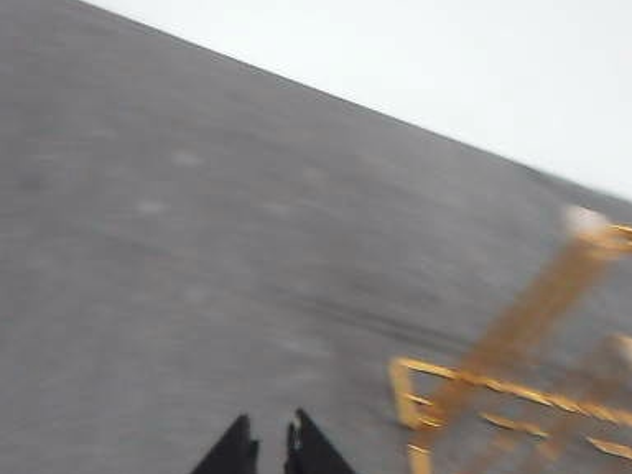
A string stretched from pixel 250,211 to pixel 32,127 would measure 0.164 metres.
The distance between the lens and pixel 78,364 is 0.380 metres.
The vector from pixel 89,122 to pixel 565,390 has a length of 0.392 metres.
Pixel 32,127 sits 0.514 metres from the camera.
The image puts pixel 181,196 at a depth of 0.525 metres.
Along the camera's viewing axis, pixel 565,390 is 0.537 metres out.
